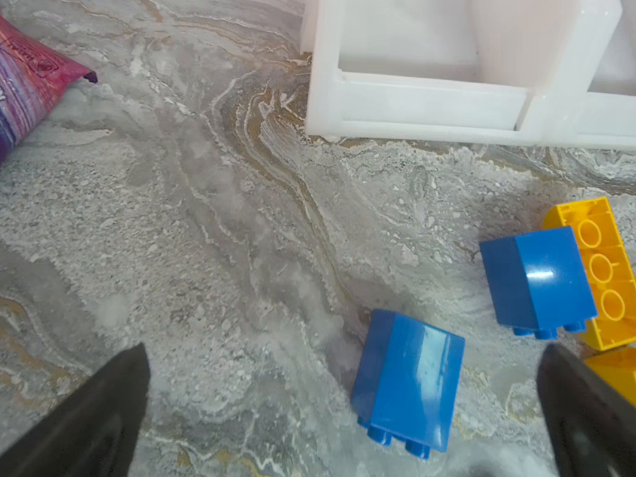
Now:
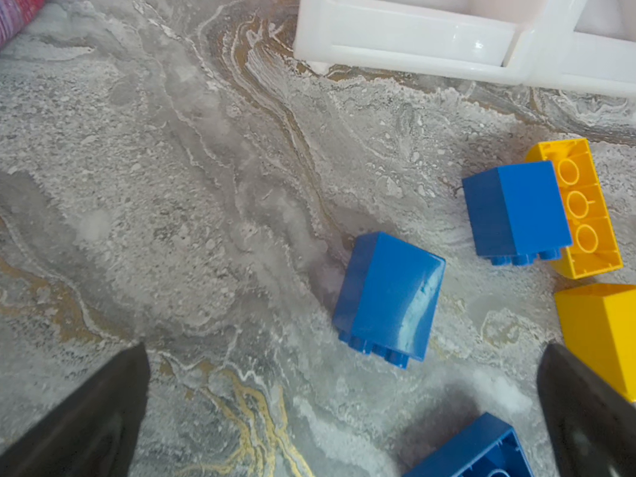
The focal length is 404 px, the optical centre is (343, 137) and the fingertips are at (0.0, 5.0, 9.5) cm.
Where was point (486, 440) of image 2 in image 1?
out of view
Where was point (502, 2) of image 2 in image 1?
[512, 63]
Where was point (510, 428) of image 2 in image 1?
out of view
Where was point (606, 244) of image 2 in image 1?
[633, 309]
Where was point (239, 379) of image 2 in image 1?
[257, 467]
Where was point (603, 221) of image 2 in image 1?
[629, 285]
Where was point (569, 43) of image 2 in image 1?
[583, 104]
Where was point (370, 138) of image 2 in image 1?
[383, 205]
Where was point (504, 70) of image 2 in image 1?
[517, 133]
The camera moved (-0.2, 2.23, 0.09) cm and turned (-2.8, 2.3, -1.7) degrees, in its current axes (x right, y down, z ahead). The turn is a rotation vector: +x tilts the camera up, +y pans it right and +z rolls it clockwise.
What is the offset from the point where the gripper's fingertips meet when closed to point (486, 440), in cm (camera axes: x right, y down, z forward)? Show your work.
Match in image 1: out of view, so can't triangulate
Estimated depth: about 16.9 cm
Right of the camera: about 6.0 cm
Down from the camera: about 11.9 cm
Offset = (right, down, depth) - fingertips = (6.0, 11.9, 16.9) - (0.0, 5.0, 9.5) = (6.0, 6.9, 7.4) cm
Between the fingers? no
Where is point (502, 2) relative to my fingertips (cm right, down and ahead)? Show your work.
Match in image 1: (512, 63)
Lens distortion: small, but non-square pixels can throw off triangulation
Estimated depth: about 21.3 cm
Right of the camera: about 8.4 cm
Down from the camera: about -6.7 cm
Offset = (right, down, depth) - fingertips = (8.4, -6.7, 21.3) - (0.0, 5.0, 9.5) = (8.4, -11.7, 11.8) cm
Between the fingers? no
